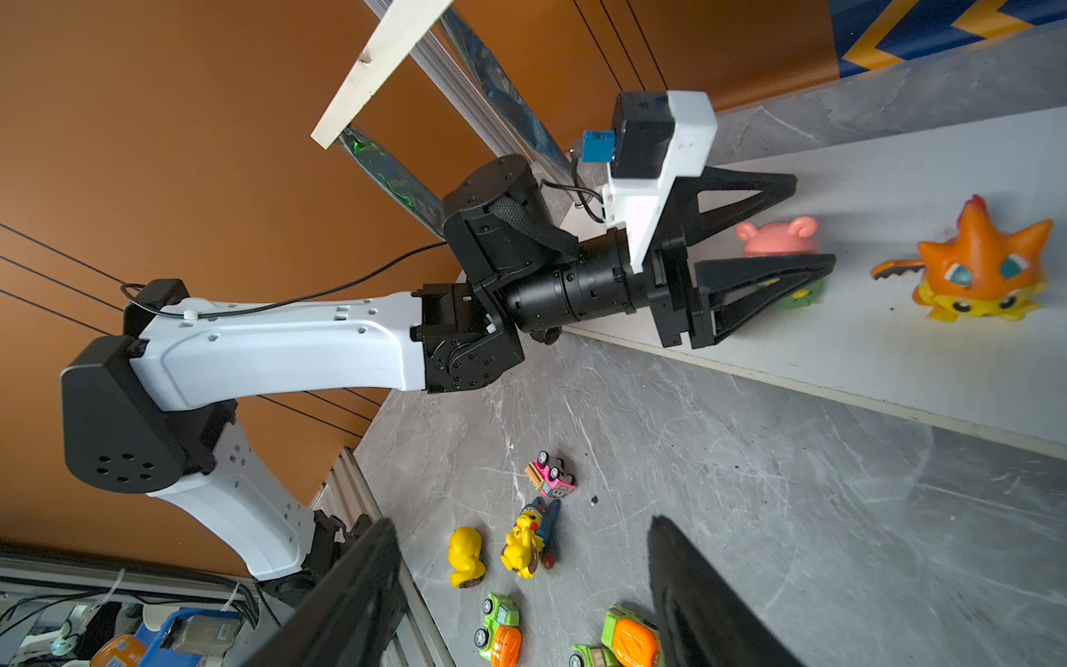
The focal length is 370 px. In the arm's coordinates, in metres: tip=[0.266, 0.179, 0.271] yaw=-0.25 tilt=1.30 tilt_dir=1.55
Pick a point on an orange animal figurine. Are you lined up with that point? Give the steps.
Orange animal figurine: at (961, 269)
Spot straight below the gripper: (773, 628)
Error right in the picture ≈ 0.154 m
Error up in the picture ≈ 0.104 m
Picture right, in the arm's axes = (cos(yaw), sin(yaw)) = (cos(-0.25), sin(-0.25)) = (0.969, -0.247)
Picture up, in the arm's axes = (-sin(yaw), cos(yaw)) = (0.247, 0.969)
Move = error right × picture right + error up × picture up = 0.154 × (0.969, -0.247) + 0.104 × (0.247, 0.969) = (0.175, 0.063) m
Goal = tip + move = (0.266, 0.179) + (0.175, 0.063) = (0.441, 0.242) m
Distance to move = √(0.175² + 0.063²) = 0.186 m
Lined up (within 0.02 m)? 0.186 ≥ 0.02, so no
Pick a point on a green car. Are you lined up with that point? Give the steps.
Green car: at (498, 640)
Spot straight below the gripper: (773, 628)
Error right in the picture ≈ -0.219 m
Error up in the picture ≈ 0.006 m, ignoring height (the point only appears below the landing spot because of the viewpoint)
Picture right, in the arm's axes = (cos(yaw), sin(yaw)) = (cos(-0.25), sin(-0.25)) = (0.969, -0.247)
Picture up, in the arm's axes = (-sin(yaw), cos(yaw)) = (0.247, 0.969)
Move = error right × picture right + error up × picture up = -0.219 × (0.969, -0.247) + 0.006 × (0.247, 0.969) = (-0.211, 0.060) m
Goal = tip + move = (0.266, 0.179) + (-0.211, 0.060) = (0.055, 0.239) m
Distance to move = √((-0.211)² + 0.060²) = 0.219 m
Lined up (within 0.02 m)? 0.219 ≥ 0.02, so no
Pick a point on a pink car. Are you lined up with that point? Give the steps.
Pink car: at (550, 478)
Spot straight below the gripper: (773, 628)
Error right in the picture ≈ -0.151 m
Error up in the picture ≈ 0.124 m
Picture right, in the arm's axes = (cos(yaw), sin(yaw)) = (cos(-0.25), sin(-0.25)) = (0.969, -0.247)
Picture up, in the arm's axes = (-sin(yaw), cos(yaw)) = (0.247, 0.969)
Move = error right × picture right + error up × picture up = -0.151 × (0.969, -0.247) + 0.124 × (0.247, 0.969) = (-0.116, 0.157) m
Goal = tip + move = (0.266, 0.179) + (-0.116, 0.157) = (0.150, 0.336) m
Distance to move = √((-0.116)² + 0.157²) = 0.195 m
Lined up (within 0.02 m)? 0.195 ≥ 0.02, so no
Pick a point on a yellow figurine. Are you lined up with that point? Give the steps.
Yellow figurine: at (464, 543)
Spot straight below the gripper: (773, 628)
Error right in the picture ≈ -0.271 m
Error up in the picture ≈ 0.088 m
Picture right, in the arm's axes = (cos(yaw), sin(yaw)) = (cos(-0.25), sin(-0.25)) = (0.969, -0.247)
Picture up, in the arm's axes = (-sin(yaw), cos(yaw)) = (0.247, 0.969)
Move = error right × picture right + error up × picture up = -0.271 × (0.969, -0.247) + 0.088 × (0.247, 0.969) = (-0.241, 0.152) m
Goal = tip + move = (0.266, 0.179) + (-0.241, 0.152) = (0.025, 0.331) m
Distance to move = √((-0.241)² + 0.152²) = 0.285 m
Lined up (within 0.02 m)? 0.285 ≥ 0.02, so no
